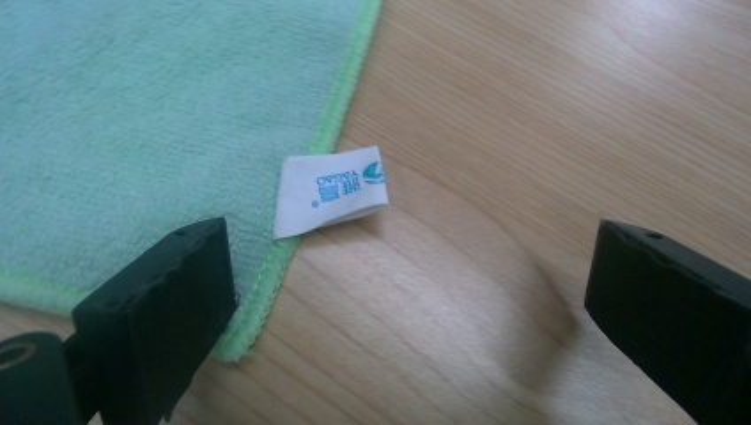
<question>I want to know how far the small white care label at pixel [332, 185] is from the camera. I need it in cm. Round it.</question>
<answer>I'd say 11 centimeters.</answer>
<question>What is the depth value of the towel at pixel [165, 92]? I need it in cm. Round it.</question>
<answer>12 centimeters.</answer>
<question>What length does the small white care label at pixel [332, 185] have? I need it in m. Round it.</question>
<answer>Around 0.03 meters long.</answer>
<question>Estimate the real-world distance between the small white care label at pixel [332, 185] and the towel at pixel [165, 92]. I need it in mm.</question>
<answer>About 66 millimeters.</answer>
